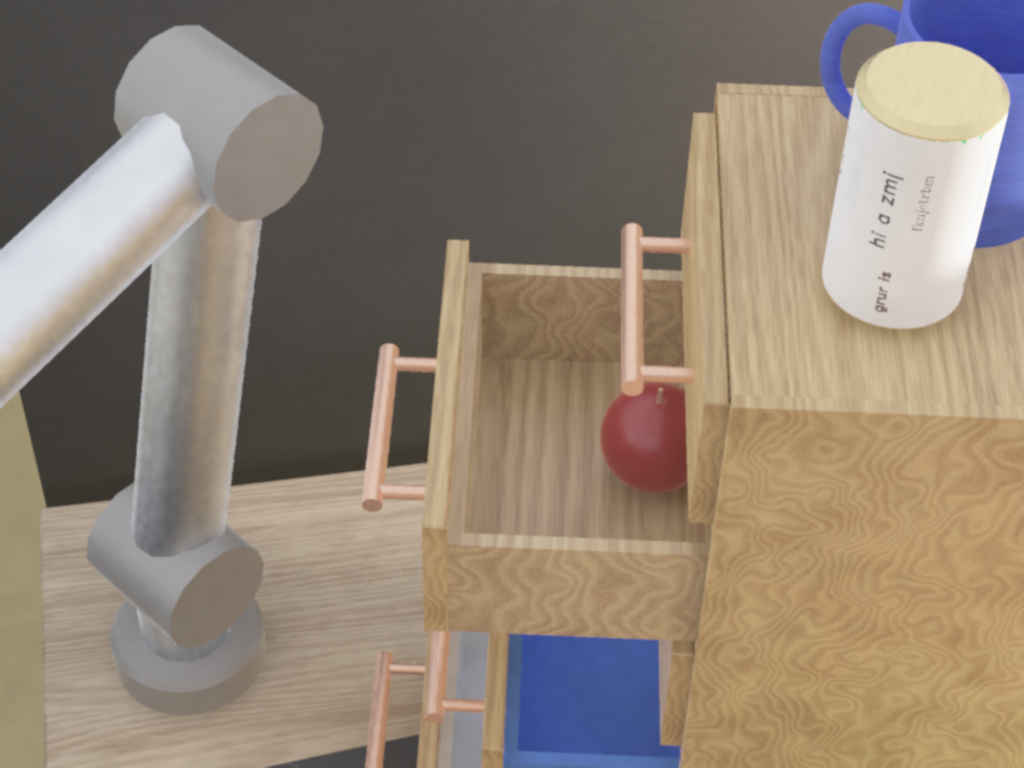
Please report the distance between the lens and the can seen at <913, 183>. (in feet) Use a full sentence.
From the viewpoint of this photo, the can seen at <913, 183> is 2.9 feet away.
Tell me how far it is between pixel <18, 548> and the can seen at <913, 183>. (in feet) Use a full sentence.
Taking depth into account, pixel <18, 548> and the can seen at <913, 183> are 5.7 feet apart.
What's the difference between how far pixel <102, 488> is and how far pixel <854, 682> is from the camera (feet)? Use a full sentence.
With pixel <854, 682> set to zero depth, pixel <102, 488> sits at 1.9 feet.
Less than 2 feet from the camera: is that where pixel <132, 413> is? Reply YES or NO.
NO
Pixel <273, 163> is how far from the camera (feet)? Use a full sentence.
Seen from the camera, pixel <273, 163> lies at a depth of 3.7 feet.
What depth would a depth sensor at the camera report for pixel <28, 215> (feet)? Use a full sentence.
In this image, the depth of pixel <28, 215> is roughly 4.7 feet.
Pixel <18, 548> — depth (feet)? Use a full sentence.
The estimated depth of pixel <18, 548> from the camera is 7.9 feet.
